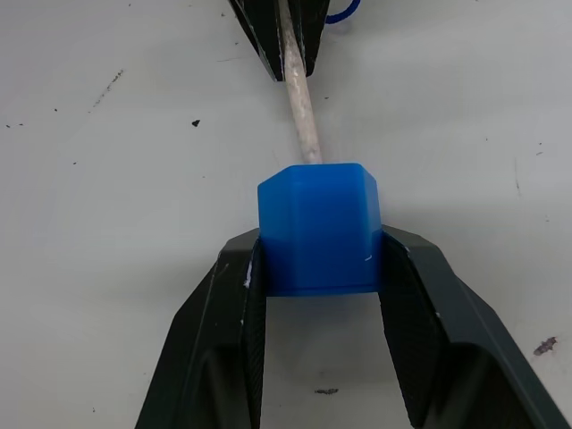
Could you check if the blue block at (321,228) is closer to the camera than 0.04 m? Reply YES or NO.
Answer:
NO
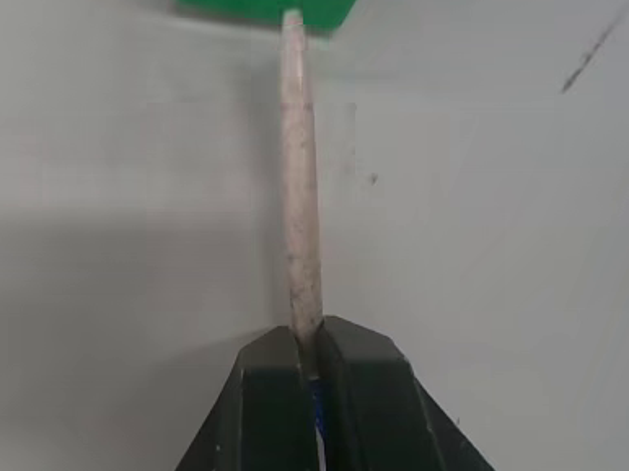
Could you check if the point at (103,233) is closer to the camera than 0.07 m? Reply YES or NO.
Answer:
NO
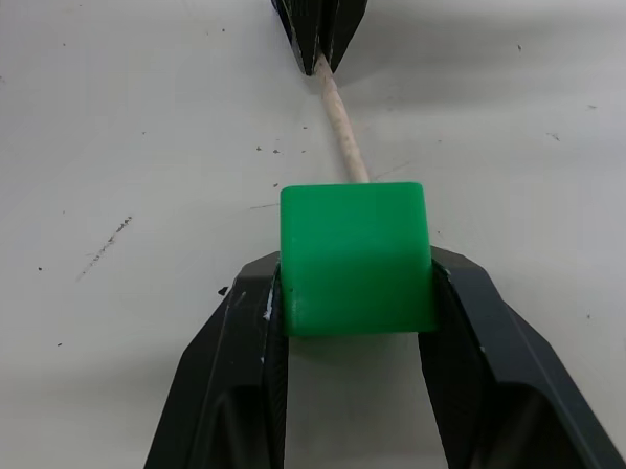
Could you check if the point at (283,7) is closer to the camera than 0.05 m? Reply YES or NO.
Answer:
NO
